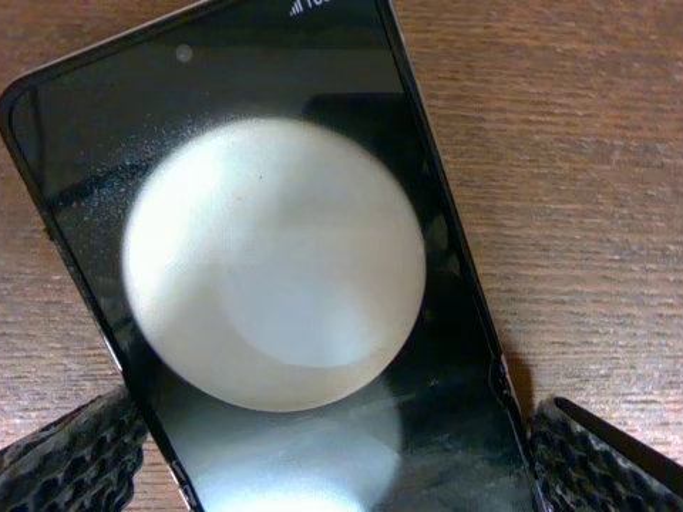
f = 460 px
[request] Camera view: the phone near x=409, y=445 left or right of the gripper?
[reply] right
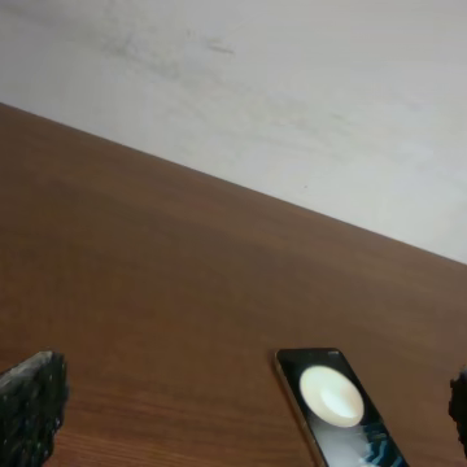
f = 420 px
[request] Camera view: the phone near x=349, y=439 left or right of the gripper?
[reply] right
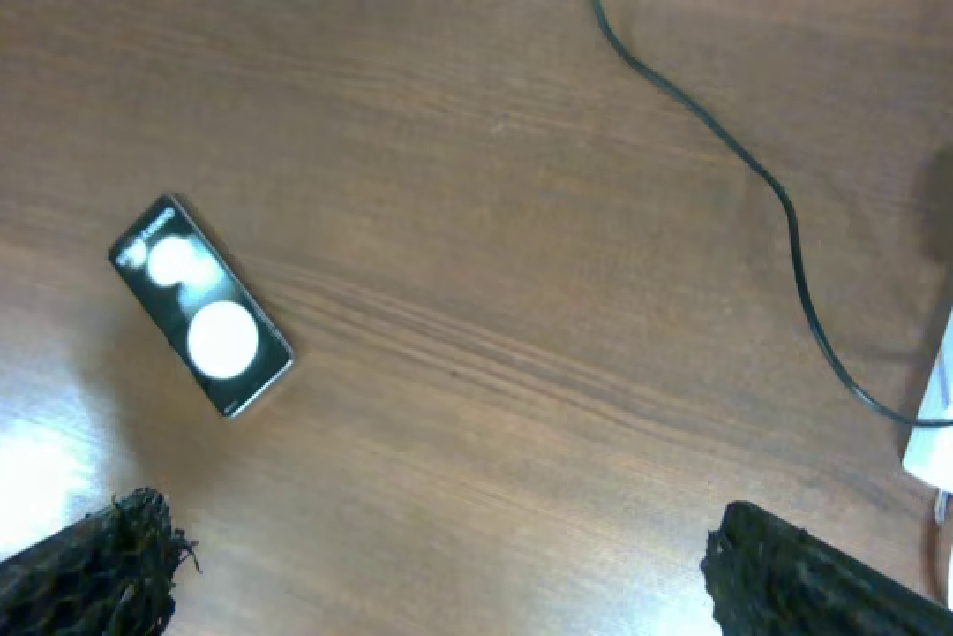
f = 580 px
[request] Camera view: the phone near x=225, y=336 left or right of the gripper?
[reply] left
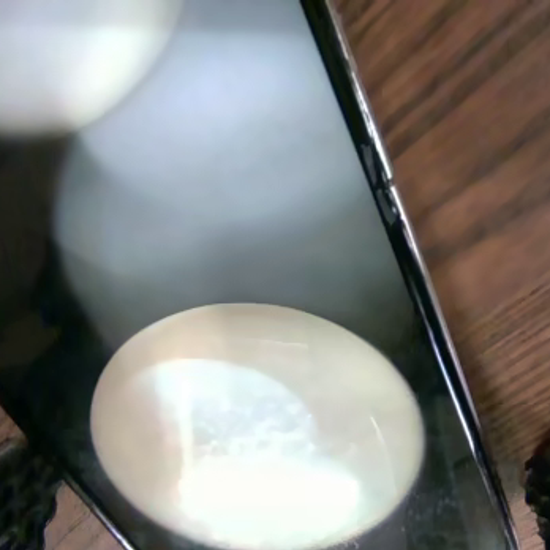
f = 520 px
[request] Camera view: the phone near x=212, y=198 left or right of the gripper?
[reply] left
